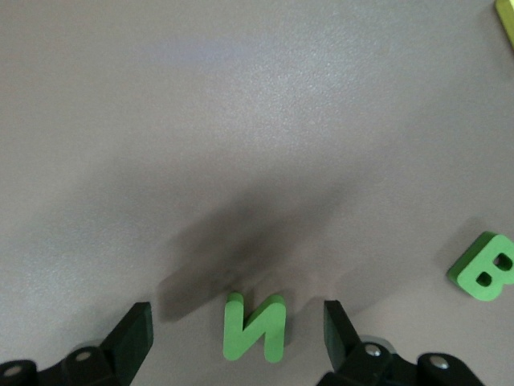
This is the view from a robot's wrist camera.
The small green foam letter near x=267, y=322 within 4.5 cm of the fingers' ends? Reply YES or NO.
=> YES
